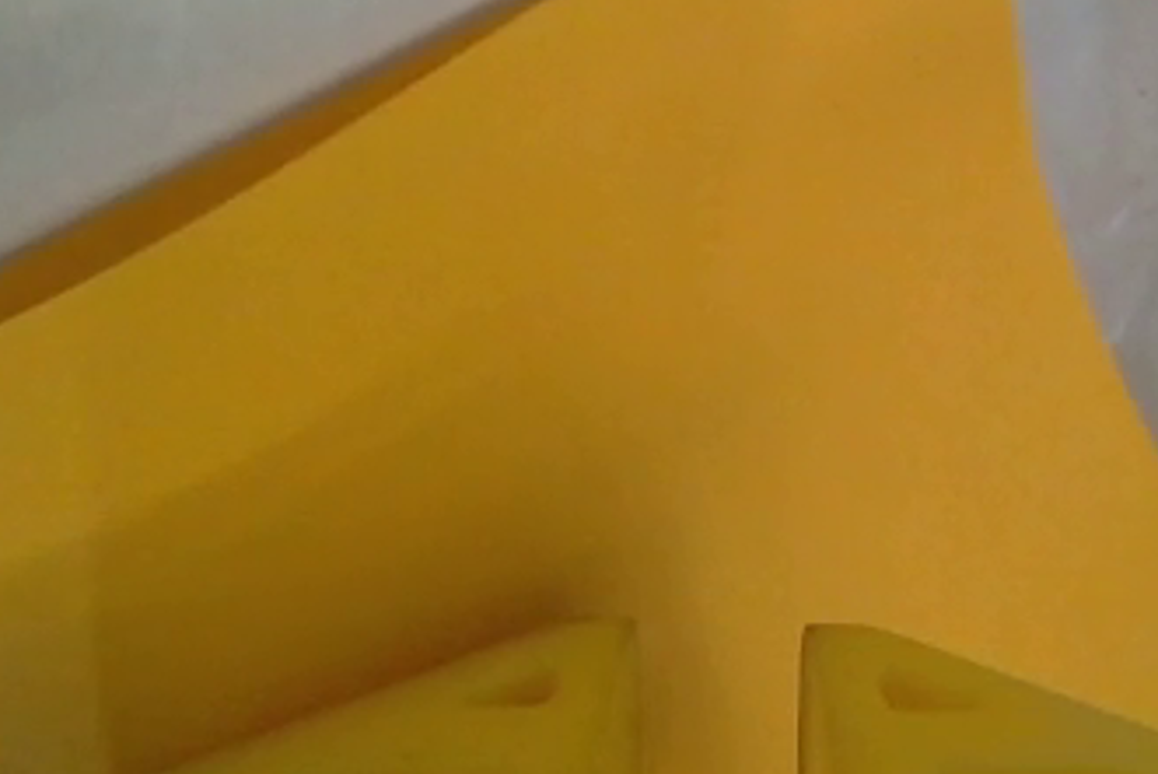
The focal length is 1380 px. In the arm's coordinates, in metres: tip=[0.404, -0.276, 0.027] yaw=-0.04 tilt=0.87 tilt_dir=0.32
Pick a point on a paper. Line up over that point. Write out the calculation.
Paper: at (673, 313)
Where the gripper would land: (641, 651)
Gap right in the image ~ 0.004 m
Gap up in the image ~ 0.024 m
Image right, in the arm's axes = (cos(yaw), sin(yaw)) = (cos(-0.04), sin(-0.04)) = (0.999, -0.040)
Image up, in the arm's axes = (-sin(yaw), cos(yaw)) = (0.040, 0.999)
Move = gap right * image right + gap up * image up = 0.004 * (0.999, -0.040) + 0.024 * (0.040, 0.999) = (0.005, 0.024) m
New position = tip + move = (0.404, -0.276) + (0.005, 0.024) = (0.409, -0.252) m
Length of the move = sqrt(0.005**2 + 0.024**2) = 0.025 m
Lined up before the move (within 0.02 m)? 0.025 >= 0.02, so no
